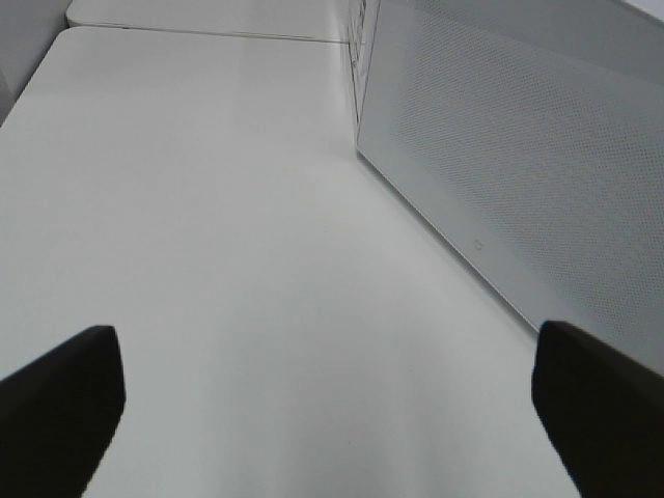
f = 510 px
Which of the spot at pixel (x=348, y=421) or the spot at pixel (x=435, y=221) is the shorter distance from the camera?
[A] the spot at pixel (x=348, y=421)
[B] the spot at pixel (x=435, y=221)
[A]
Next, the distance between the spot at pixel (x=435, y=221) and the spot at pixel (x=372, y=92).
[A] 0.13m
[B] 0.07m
[A]
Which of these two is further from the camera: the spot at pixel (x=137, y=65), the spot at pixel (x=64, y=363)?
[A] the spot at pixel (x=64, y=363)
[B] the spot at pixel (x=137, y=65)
[B]
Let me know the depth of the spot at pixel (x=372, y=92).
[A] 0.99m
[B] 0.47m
[B]
